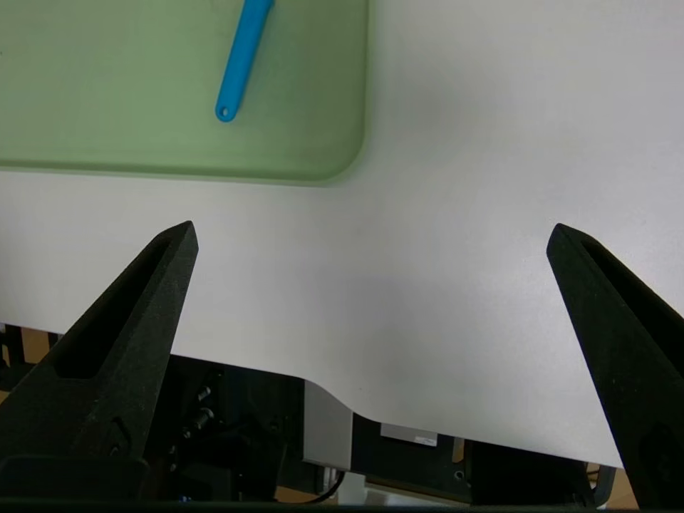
Question: What's the camera's distance to pixel (x=340, y=290)?
[A] 674 mm [B] 314 mm
Answer: [B]

Question: Of pixel (x=303, y=34) and pixel (x=36, y=340), which is a longer way from the camera?
[A] pixel (x=36, y=340) [B] pixel (x=303, y=34)
Answer: [A]

Question: How far from the camera would you say pixel (x=552, y=457) is?
[A] 145 mm [B] 312 mm
Answer: [B]

Question: From the camera, how far is pixel (x=241, y=417)?
[A] 513 mm [B] 1061 mm
Answer: [A]

